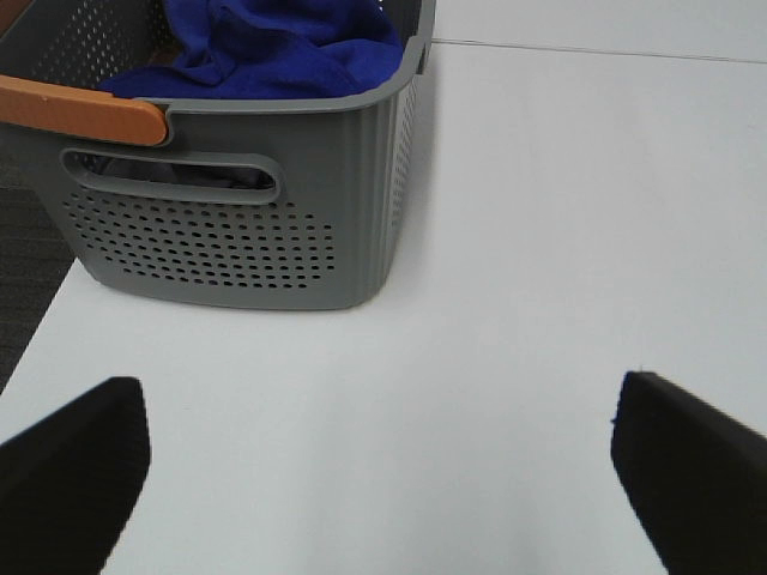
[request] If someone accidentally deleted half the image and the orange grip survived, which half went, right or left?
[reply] right
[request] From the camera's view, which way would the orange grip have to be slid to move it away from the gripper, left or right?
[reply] left
